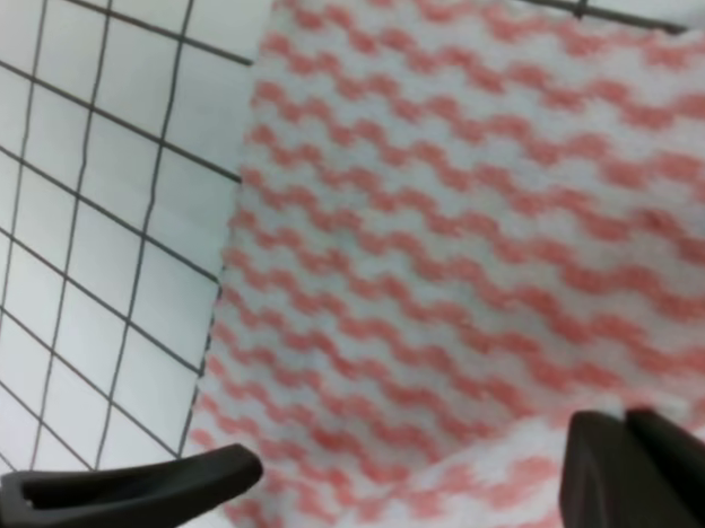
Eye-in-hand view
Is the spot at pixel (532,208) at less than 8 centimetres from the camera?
no
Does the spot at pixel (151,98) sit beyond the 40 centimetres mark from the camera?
no
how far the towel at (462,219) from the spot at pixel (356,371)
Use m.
0.062
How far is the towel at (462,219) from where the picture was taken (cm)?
19.6
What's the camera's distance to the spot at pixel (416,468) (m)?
0.209
